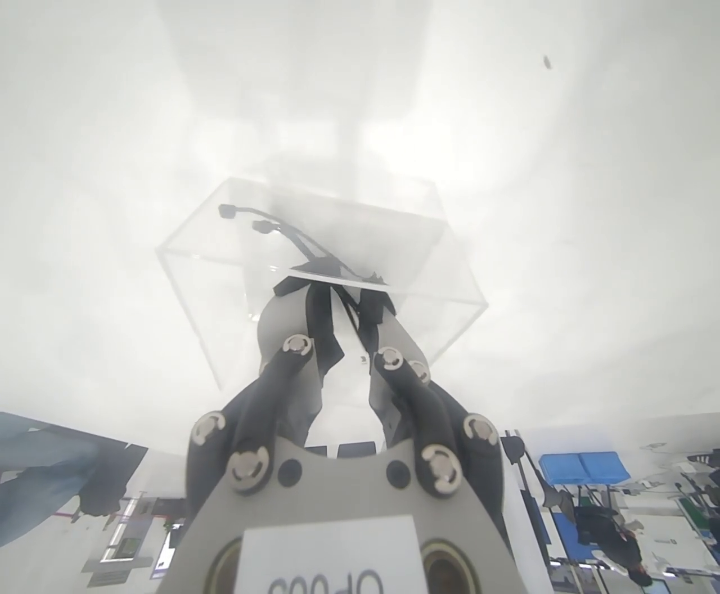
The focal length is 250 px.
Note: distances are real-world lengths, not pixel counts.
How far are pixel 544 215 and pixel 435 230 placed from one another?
1.65 inches

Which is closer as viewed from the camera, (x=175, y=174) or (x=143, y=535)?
(x=175, y=174)

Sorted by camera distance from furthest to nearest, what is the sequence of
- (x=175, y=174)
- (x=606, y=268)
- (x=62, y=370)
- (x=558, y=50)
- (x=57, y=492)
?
(x=57, y=492), (x=62, y=370), (x=606, y=268), (x=175, y=174), (x=558, y=50)

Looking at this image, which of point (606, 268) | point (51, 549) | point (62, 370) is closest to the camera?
point (606, 268)

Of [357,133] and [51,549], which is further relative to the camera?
[51,549]

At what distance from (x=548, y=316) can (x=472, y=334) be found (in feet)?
0.133

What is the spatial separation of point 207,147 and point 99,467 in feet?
8.212

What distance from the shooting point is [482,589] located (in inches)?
1.75

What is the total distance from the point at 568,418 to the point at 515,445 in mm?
1117

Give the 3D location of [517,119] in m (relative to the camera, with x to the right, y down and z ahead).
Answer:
(0.054, -0.055, 0.078)

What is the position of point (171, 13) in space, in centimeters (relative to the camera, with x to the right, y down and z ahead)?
(-4.6, -7.4, 6.6)

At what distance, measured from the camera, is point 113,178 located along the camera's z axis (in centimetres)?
9.9

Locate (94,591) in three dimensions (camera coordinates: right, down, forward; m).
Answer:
(-3.505, 4.118, 3.479)

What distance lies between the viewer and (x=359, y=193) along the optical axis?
0.098 meters

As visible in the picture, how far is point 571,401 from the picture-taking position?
0.221 metres

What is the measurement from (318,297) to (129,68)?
95 millimetres

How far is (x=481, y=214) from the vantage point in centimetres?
10.1

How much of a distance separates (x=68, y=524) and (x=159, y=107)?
21.288 ft

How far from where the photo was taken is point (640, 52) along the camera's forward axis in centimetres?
6.7

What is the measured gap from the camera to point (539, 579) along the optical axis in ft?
0.972

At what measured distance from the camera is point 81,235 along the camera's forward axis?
0.391ft

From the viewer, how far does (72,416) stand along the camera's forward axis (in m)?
0.313

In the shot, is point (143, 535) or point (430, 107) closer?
point (430, 107)
